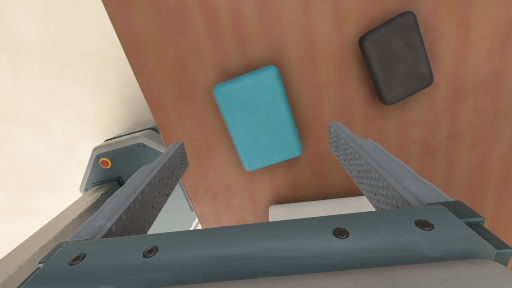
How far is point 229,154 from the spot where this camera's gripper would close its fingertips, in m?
0.224

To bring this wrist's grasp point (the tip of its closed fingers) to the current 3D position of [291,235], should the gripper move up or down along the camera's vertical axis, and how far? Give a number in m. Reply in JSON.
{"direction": "down", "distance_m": 0.027}

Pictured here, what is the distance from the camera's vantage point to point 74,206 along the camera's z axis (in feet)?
2.769

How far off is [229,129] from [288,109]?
0.102 metres

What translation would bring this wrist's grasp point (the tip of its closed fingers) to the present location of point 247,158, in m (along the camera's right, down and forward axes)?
(-0.015, 0.024, 0.188)

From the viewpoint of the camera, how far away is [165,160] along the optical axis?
17.0 centimetres

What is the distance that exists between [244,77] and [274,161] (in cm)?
14.8

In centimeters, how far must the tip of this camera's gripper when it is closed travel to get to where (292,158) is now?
23.1

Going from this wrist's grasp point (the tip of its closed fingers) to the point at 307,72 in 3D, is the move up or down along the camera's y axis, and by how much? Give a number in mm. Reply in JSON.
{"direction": "up", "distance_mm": 116}

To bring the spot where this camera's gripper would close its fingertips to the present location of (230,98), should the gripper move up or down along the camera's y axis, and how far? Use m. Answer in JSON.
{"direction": "up", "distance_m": 0.072}

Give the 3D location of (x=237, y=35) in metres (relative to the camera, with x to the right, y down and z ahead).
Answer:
(-0.029, -0.168, 0.356)

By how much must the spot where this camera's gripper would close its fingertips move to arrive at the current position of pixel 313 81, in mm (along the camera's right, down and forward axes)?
(94, -103, 170)

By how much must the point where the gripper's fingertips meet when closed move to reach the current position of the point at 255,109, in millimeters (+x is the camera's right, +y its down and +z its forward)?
(-1, -55, 157)

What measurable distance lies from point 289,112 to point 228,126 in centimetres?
10.2

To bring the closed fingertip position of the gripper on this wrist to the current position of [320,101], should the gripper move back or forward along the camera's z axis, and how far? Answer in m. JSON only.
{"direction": "forward", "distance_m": 0.181}

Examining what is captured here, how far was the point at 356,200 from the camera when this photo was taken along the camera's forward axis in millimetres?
438

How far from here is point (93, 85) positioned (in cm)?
111.4

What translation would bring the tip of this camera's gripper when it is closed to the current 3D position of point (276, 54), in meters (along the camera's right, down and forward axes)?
(0.032, -0.142, 0.156)

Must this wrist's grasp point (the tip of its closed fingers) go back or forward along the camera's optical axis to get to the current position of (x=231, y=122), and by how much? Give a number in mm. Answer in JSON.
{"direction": "forward", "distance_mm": 165}

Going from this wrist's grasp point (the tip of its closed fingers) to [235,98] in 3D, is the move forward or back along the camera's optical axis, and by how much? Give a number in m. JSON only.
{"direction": "forward", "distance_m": 0.152}
